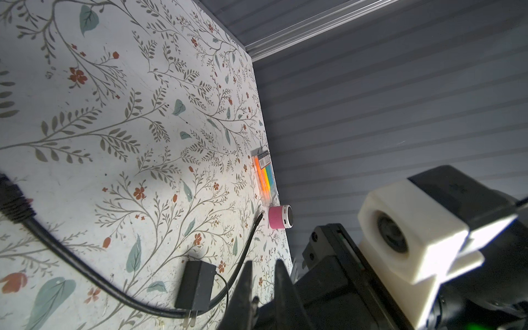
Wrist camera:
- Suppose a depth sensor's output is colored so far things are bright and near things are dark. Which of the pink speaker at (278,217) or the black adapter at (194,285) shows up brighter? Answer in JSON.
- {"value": "the pink speaker"}
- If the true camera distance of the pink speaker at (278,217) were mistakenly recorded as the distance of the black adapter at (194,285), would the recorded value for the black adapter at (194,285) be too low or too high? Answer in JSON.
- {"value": "too high"}
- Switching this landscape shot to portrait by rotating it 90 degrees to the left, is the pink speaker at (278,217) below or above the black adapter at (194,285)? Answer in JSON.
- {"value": "above"}
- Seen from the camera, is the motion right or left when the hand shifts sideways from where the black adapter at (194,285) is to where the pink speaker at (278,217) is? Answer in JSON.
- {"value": "right"}
